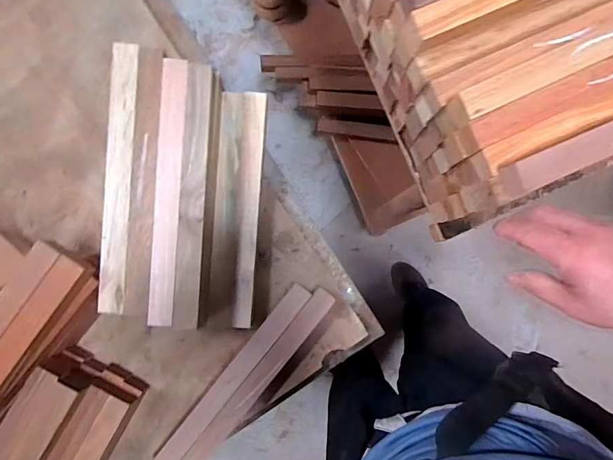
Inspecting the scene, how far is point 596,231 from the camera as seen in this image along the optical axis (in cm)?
29.7

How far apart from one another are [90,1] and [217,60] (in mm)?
763

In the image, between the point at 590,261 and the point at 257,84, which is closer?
the point at 590,261

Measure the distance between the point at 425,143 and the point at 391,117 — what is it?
0.101 metres

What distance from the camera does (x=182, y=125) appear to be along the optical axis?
512mm

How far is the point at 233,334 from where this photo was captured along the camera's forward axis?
574 millimetres

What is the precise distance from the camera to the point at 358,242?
1.311 meters

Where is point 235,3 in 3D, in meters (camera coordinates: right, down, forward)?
(-0.220, -0.709, 1.347)

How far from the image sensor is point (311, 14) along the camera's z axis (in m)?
1.142

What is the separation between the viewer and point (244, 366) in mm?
541

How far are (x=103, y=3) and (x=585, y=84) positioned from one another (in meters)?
0.618

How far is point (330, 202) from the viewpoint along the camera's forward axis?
1.300 meters

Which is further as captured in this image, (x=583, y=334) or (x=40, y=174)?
(x=583, y=334)

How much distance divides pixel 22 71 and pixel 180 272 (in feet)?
1.252

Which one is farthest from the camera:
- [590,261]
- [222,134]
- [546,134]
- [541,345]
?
[541,345]

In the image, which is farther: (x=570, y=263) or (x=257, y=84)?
(x=257, y=84)

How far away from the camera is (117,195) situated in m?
0.497

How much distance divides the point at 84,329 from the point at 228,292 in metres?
0.208

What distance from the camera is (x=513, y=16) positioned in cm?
43.6

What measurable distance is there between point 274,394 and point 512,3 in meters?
0.558

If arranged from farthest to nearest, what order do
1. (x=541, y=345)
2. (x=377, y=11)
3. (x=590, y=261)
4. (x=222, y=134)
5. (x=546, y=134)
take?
(x=541, y=345) → (x=222, y=134) → (x=377, y=11) → (x=546, y=134) → (x=590, y=261)

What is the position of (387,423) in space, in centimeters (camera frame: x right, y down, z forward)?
(9.4, 22.4, 43.2)

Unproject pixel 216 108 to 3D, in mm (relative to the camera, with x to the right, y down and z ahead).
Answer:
(-116, -156, 546)
